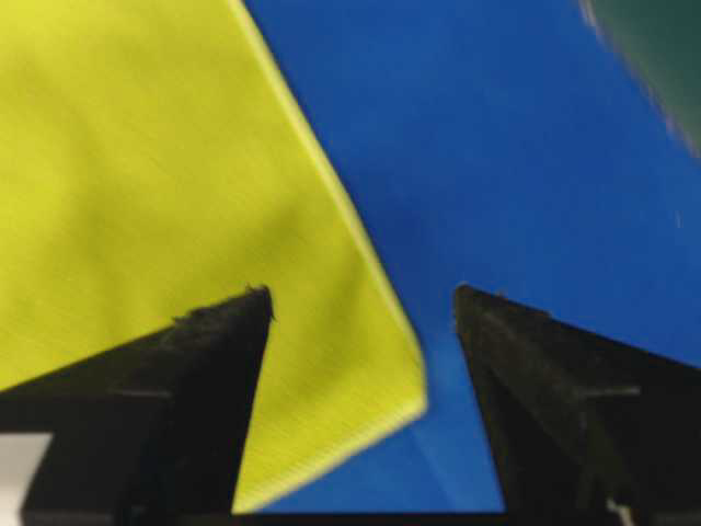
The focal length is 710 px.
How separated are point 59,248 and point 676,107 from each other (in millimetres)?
273

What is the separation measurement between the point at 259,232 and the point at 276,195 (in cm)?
1.8

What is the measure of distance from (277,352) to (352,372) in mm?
30

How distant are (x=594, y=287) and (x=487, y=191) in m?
0.058

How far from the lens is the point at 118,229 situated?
298 mm

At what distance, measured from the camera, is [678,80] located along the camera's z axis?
320 millimetres

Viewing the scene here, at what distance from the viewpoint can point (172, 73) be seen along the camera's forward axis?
32.0 centimetres

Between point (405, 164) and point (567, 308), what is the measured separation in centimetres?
9.0

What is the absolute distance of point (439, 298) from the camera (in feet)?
0.942

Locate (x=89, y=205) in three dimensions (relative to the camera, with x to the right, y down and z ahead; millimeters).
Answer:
(-109, -29, 301)

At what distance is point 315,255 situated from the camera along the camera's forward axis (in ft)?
0.963

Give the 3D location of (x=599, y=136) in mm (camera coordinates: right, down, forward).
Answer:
(110, -59, 308)

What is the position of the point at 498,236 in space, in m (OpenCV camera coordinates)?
(0.063, -0.015, 0.293)

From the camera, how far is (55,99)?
316 mm

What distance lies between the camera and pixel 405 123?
1.021ft

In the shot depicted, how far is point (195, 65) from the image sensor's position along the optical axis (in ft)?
1.053

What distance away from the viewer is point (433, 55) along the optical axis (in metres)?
0.323
